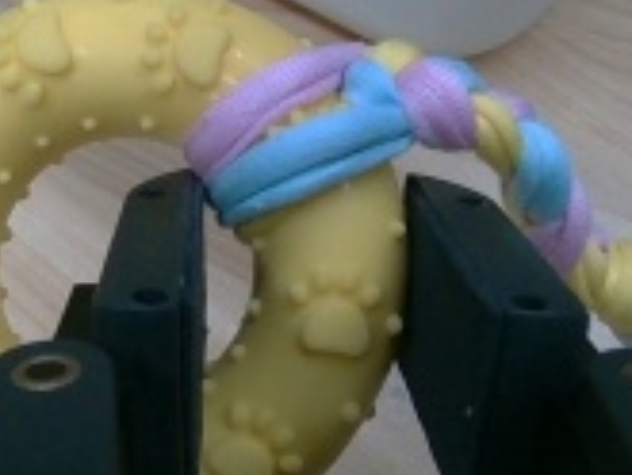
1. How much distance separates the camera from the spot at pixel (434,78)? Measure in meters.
Approximately 0.095 meters
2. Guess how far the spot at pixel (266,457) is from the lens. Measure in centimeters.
Approximately 9.5 centimeters
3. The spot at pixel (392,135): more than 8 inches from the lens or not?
No
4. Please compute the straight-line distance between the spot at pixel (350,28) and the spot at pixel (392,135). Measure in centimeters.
Approximately 13.6 centimeters
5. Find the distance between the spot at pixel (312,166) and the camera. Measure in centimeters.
Approximately 9.4 centimeters
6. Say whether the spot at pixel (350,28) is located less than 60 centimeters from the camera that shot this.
Yes
